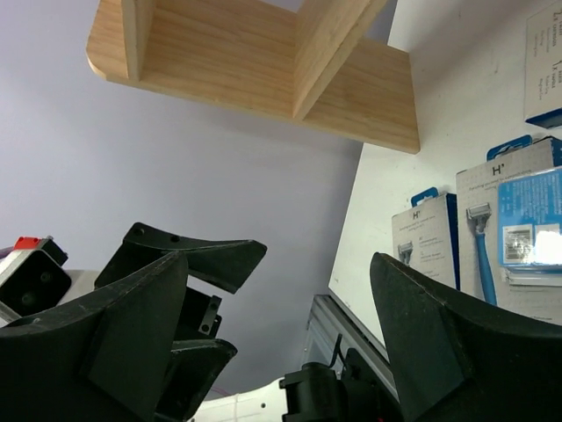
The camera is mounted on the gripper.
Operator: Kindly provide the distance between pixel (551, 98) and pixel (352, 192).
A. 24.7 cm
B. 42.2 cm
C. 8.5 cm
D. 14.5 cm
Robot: B
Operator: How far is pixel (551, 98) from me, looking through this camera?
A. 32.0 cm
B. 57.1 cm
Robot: A
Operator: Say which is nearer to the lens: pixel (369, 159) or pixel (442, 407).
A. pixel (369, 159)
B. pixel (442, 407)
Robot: B
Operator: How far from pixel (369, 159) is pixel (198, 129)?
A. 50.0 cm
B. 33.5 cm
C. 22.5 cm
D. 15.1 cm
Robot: B
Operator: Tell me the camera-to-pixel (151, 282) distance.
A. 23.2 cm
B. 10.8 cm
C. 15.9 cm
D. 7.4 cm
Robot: B
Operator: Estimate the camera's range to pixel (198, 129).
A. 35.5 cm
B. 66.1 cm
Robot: B
